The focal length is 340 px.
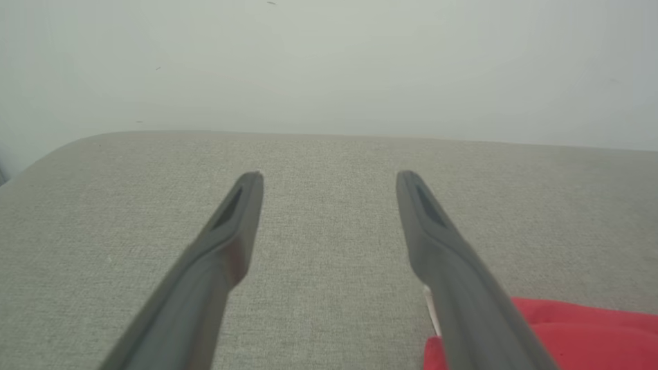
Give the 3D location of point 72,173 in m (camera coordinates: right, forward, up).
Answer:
(-0.299, 0.400, 0.014)

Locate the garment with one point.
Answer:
[600,363]

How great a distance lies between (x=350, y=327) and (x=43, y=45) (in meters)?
0.722

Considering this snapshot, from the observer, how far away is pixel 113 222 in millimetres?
321

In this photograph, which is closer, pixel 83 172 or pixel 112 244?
pixel 112 244

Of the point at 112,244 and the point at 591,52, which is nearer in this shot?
the point at 112,244

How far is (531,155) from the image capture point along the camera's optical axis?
0.458 metres

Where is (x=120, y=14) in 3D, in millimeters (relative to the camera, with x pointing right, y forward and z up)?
(-357, 559, 291)

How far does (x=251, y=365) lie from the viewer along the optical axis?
22.0 centimetres

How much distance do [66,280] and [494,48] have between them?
67.3 cm

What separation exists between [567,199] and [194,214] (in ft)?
1.294

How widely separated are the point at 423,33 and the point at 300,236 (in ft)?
1.481

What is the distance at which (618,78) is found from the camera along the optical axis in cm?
60.9

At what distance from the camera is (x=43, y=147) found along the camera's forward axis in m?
0.704

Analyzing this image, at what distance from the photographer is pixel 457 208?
0.347 meters

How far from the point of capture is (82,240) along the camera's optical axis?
30.2cm

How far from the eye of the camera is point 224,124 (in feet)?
2.203
